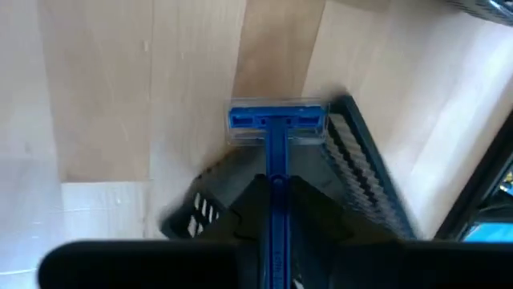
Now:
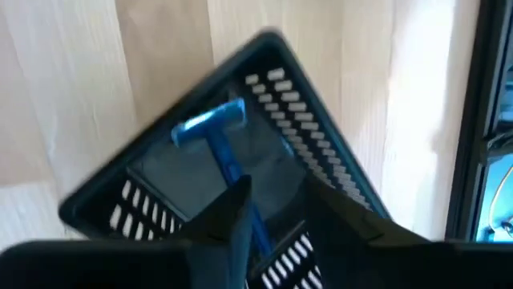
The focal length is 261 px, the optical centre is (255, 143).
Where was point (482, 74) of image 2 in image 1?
[499, 154]
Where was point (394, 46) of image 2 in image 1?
[439, 120]
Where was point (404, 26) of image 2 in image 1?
[454, 105]
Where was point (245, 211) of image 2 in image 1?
on the gripper
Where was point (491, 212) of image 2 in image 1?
hidden
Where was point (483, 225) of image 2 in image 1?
hidden
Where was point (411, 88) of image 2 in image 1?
[438, 155]
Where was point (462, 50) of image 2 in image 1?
[491, 131]
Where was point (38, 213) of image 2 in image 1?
[128, 204]
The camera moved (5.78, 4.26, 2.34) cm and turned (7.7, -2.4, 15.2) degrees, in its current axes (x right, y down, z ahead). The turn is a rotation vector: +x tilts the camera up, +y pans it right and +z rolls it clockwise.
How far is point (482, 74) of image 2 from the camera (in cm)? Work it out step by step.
Same point in image 1: (499, 154)
Lens distortion: small
Without the rotation = (499, 154) rotated by (-7.7, 2.4, -15.2) degrees = (518, 121)
Shift in y = 121 - 74 = 47 px
Pixels from centre = 121 - 143 = -22 px
Depth = (focal length · move down - pixels from centre · move ahead) / shift = (261 · 4.26 - (-22) · 2.34) / 47 = (1111.86 - (-51.48)) / 47 = 1163.34 / 47 = 24.8 cm
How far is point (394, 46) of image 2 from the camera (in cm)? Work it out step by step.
Same point in image 1: (439, 120)
Lens distortion: small
Without the rotation = (439, 120) rotated by (-7.7, 2.4, -15.2) degrees = (445, 105)
Shift in y = 105 - 46 = 59 px
Pixels from centre = 105 - 143 = -38 px
Depth = (focal length · move down - pixels from centre · move ahead) / shift = (261 · 4.26 - (-38) · 2.34) / 59 = (1111.86 - (-88.92)) / 59 = 1200.78 / 59 = 20.4 cm
